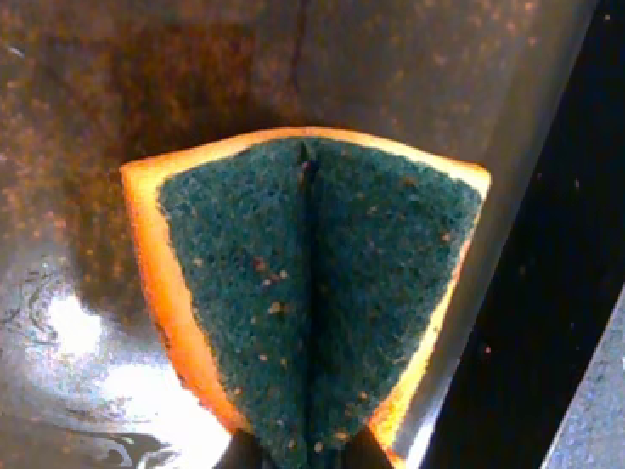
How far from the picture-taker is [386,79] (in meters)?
0.129

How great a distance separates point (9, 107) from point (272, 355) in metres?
0.079

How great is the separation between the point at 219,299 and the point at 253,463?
23mm

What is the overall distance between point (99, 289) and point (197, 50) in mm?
59

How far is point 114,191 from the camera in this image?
0.122 m

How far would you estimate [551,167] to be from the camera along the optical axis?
0.458 feet

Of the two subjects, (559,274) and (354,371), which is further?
(559,274)

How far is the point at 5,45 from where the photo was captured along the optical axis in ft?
0.358

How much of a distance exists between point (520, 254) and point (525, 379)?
32mm

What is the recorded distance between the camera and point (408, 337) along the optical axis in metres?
0.082

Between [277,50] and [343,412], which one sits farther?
[277,50]

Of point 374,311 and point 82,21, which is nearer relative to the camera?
point 374,311

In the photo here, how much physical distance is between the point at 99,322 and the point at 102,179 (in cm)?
3.4

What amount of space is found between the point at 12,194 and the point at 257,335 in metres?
0.072

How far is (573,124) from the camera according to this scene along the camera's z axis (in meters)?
0.135

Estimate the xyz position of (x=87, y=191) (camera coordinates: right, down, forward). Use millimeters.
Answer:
(-50, -10, 121)

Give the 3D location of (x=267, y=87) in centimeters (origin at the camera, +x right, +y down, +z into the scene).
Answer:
(-1.0, -3.3, 12.3)

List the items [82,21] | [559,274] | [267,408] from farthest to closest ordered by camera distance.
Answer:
[559,274] > [82,21] > [267,408]

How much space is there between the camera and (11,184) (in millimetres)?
117

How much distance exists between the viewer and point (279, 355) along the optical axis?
80 mm

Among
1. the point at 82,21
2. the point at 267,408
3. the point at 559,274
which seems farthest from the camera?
the point at 559,274

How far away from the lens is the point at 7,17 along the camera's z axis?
10.8 cm

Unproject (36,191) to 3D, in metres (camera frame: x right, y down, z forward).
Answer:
(-0.060, -0.009, 0.118)
